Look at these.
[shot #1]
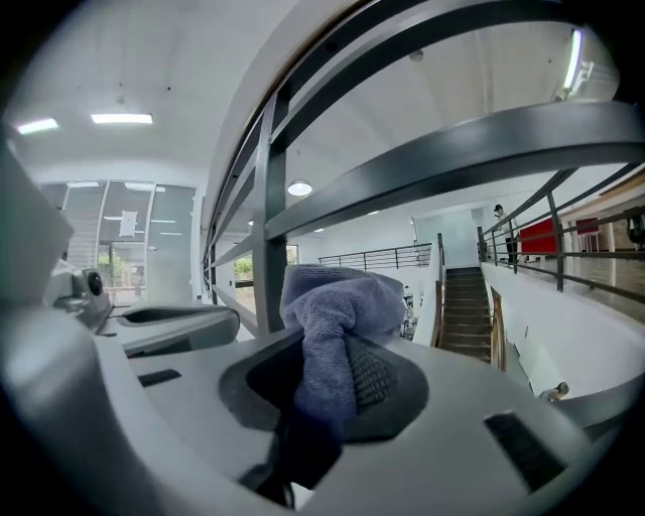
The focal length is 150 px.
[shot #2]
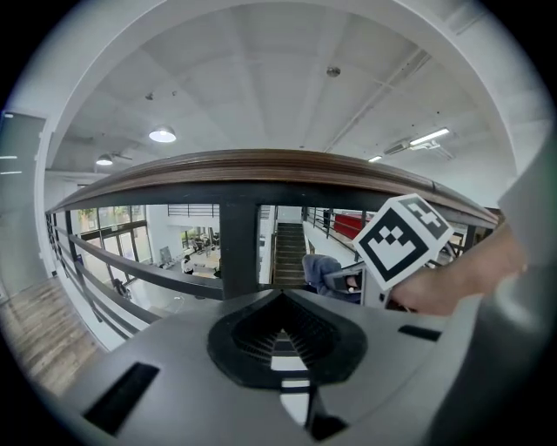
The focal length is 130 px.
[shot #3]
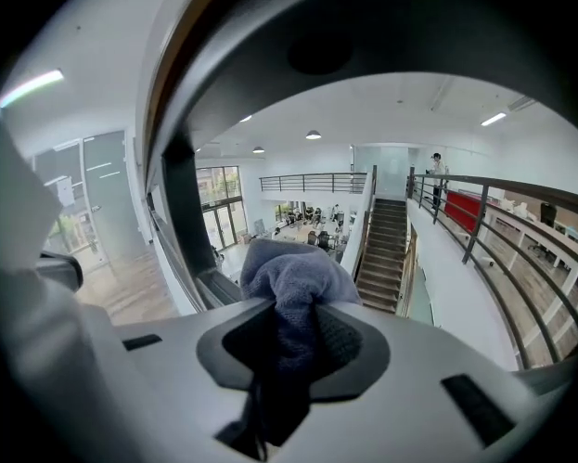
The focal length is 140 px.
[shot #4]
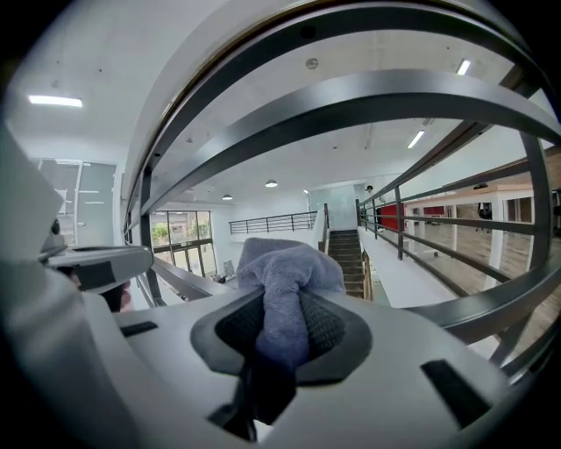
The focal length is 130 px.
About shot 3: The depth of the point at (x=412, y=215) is three hundred thirty-two centimetres.
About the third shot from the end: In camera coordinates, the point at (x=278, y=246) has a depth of five hundred twenty-nine centimetres.
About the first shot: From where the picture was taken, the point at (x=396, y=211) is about six hundred eleven centimetres away.
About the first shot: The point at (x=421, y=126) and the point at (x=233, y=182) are four hundred fifty-eight centimetres apart.
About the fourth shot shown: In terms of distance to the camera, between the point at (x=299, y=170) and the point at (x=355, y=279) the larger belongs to the point at (x=299, y=170).
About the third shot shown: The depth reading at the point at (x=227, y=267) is six hundred twenty-one centimetres.
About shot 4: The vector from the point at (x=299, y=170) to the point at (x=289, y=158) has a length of seventy-nine centimetres.
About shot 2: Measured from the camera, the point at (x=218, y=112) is two hundred ninety-eight centimetres away.
